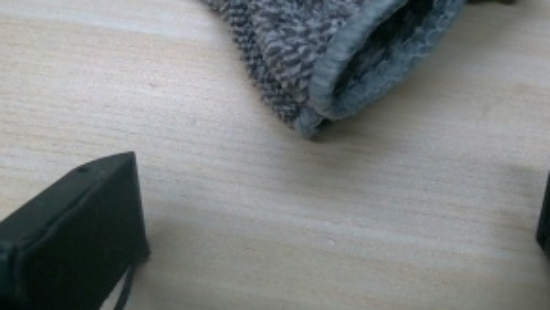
What distance separates the spot at column 169, row 51 from the camera, in inches? Answer in JSON.
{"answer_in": 4.9}
How far apart, point to point, are the spot at column 549, row 150 and the spot at column 395, row 292, in inches? Answer in JSON.
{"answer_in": 2.2}
Estimate how far from the lens the spot at column 165, row 82 is. Give it in inches. Answer in JSON.
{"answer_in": 4.7}
Assess if the spot at column 55, row 17 is at a larger distance from the camera than the spot at column 549, row 150. Answer in JSON.
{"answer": true}
Which has the larger depth value, the spot at column 101, row 61 or the spot at column 363, row 186? Answer in JSON.
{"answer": "spot at column 101, row 61"}
Find the distance between the spot at column 395, row 292 and the camera. Give it in inches. Answer in JSON.
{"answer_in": 3.6}
